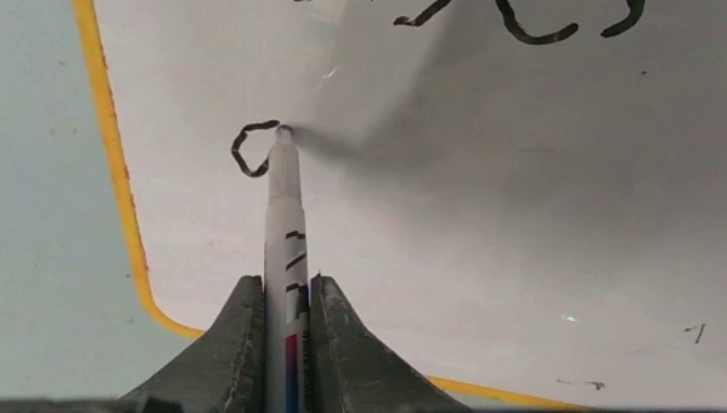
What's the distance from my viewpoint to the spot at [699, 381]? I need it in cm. about 21.9 cm
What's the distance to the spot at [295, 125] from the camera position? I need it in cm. about 17.8 cm
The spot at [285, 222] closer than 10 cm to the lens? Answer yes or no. no
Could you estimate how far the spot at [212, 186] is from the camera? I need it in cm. about 19.7 cm
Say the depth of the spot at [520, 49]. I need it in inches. about 6.1 in
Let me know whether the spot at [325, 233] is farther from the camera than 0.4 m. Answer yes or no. no
